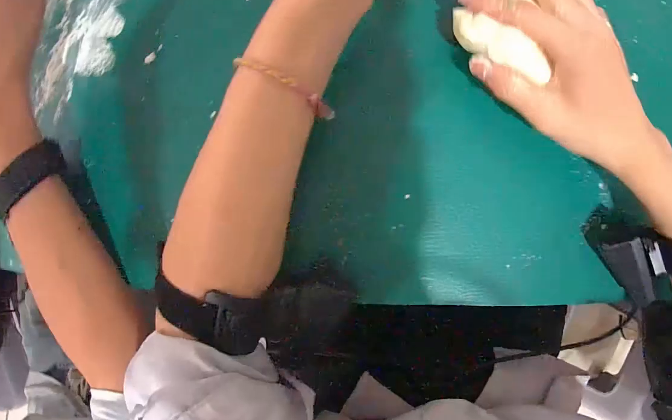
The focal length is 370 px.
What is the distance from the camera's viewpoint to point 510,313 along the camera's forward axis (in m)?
0.358

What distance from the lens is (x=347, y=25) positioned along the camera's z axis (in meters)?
0.189

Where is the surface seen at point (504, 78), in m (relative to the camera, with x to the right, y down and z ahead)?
(0.094, -0.080, 0.193)

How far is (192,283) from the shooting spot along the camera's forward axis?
17.7 cm

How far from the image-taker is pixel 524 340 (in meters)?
0.351

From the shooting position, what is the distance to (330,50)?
0.188m

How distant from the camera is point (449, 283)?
9.66 inches

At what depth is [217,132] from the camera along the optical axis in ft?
0.583

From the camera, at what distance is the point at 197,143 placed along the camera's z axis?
0.184 meters

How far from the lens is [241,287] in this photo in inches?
7.61
